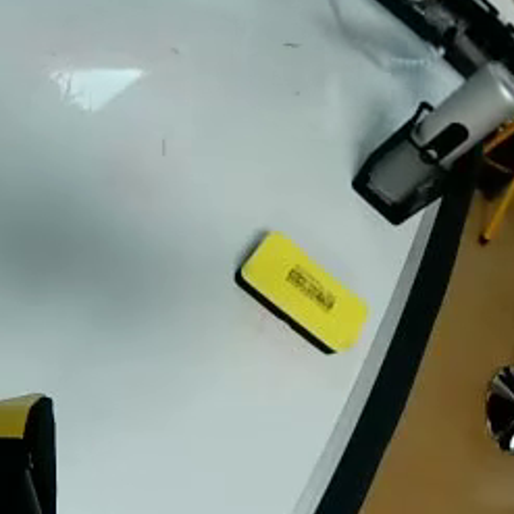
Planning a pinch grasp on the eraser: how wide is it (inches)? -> About 2.2 in.
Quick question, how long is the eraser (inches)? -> About 4.6 in.
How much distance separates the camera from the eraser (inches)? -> About 13.7 in.
